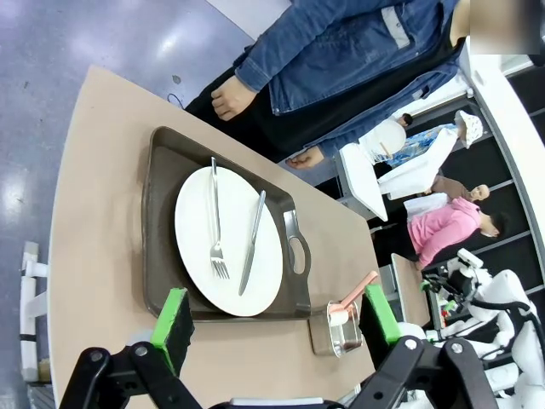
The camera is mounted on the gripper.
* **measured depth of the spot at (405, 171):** 181 cm
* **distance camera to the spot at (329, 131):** 72 cm
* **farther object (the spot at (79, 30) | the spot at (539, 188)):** the spot at (539, 188)
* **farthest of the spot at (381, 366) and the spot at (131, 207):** the spot at (131, 207)
